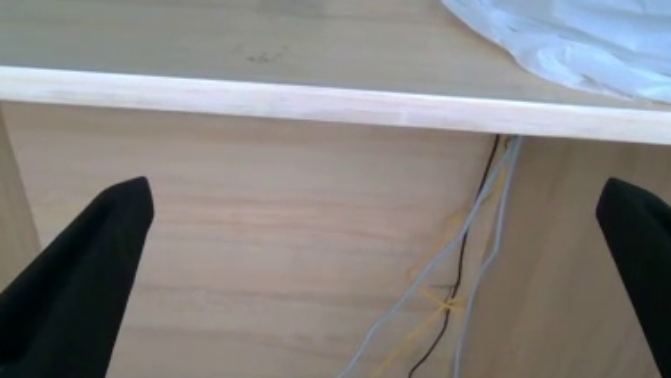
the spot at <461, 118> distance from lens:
29.5 centimeters
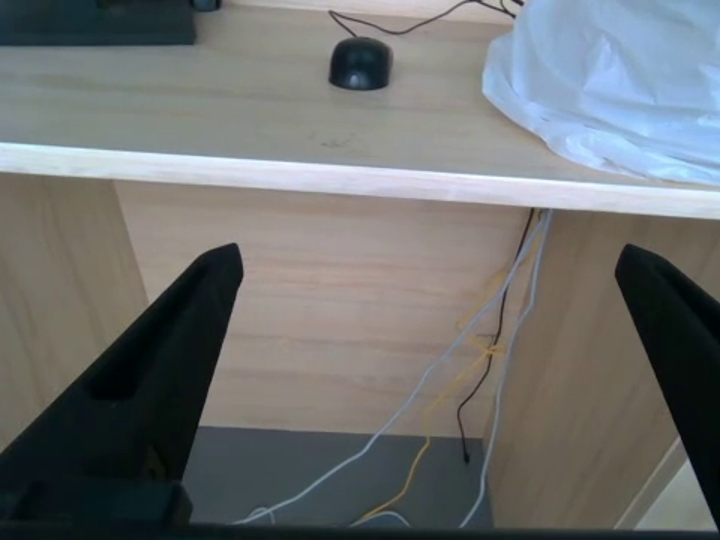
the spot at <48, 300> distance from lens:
72.5 centimeters
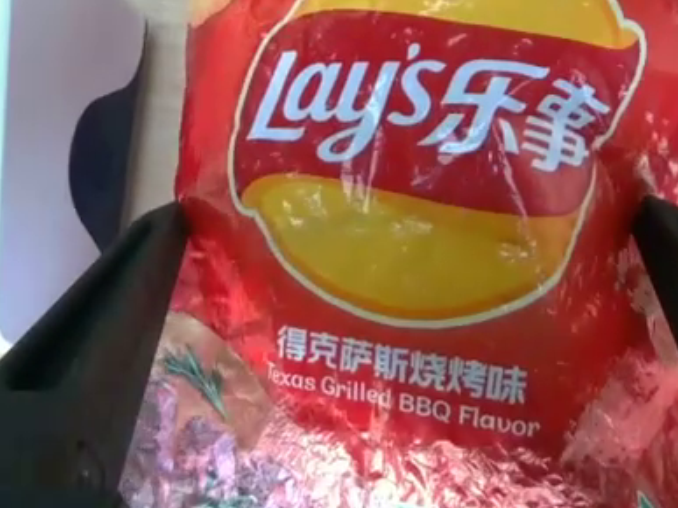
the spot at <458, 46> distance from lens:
10.1 centimeters
